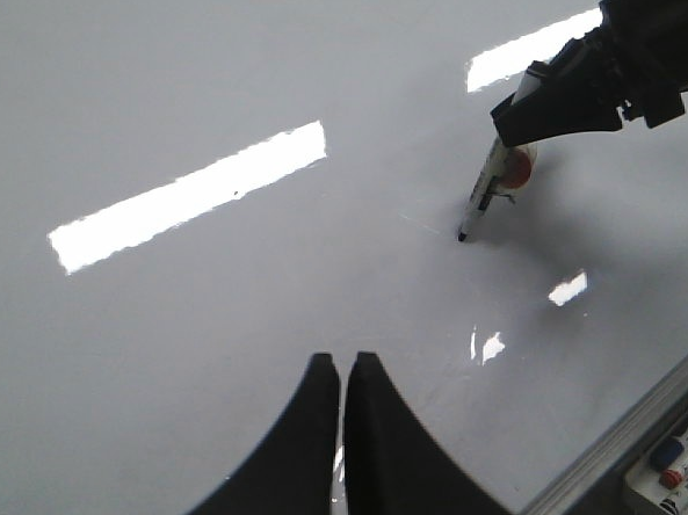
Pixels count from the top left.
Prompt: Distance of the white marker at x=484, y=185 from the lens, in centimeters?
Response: 40.2 cm.

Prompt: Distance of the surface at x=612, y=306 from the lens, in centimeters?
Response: 44.8 cm.

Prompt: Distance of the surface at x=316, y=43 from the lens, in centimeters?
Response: 44.4 cm.

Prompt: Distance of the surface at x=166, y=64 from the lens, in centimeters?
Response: 39.4 cm.

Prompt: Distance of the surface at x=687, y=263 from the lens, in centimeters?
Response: 49.3 cm.

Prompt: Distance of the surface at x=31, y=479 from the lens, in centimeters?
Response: 29.0 cm.

